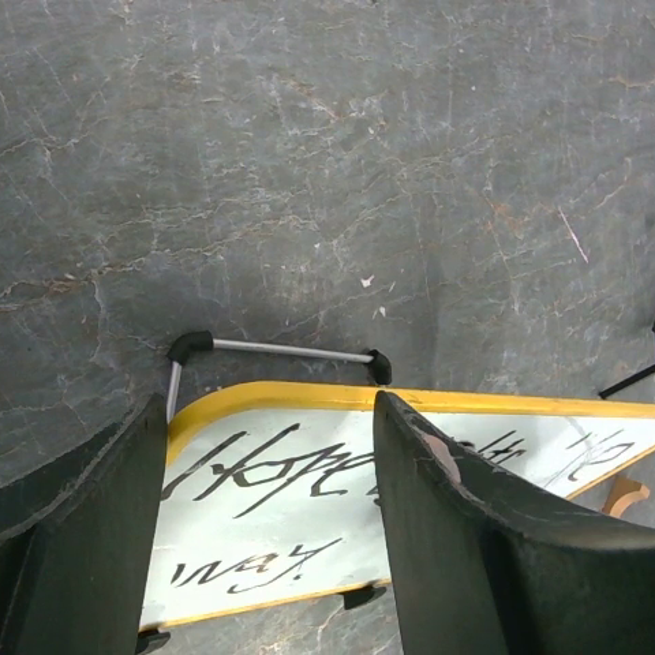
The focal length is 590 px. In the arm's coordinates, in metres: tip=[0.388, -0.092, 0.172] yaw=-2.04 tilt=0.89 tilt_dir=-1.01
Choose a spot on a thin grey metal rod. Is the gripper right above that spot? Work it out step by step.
Thin grey metal rod: pixel (274, 350)
Going straight down, the gripper lands at: (264, 401)
Gap right in the picture ≈ 0.103 m
Gap up in the picture ≈ -0.024 m (as if seen from straight overhead; perspective puts the point's pixel above the landing spot)
Picture right, in the arm's axes = (cos(yaw), sin(yaw)) = (cos(-2.04), sin(-2.04)) = (-0.452, -0.892)
Picture up, in the arm's axes = (-sin(yaw), cos(yaw)) = (0.892, -0.452)
Move = gap right × picture right + gap up × picture up = 0.103 × (-0.452, -0.892) + (-0.024) × (0.892, -0.452) = (-0.068, -0.081) m
Target = tip + move = (0.388, -0.092) + (-0.068, -0.081) = (0.320, -0.173) m
Distance to move = √((-0.068)² + (-0.081)²) = 0.106 m
Lined up (within 0.02 m)? 0.106 ≥ 0.02, so no
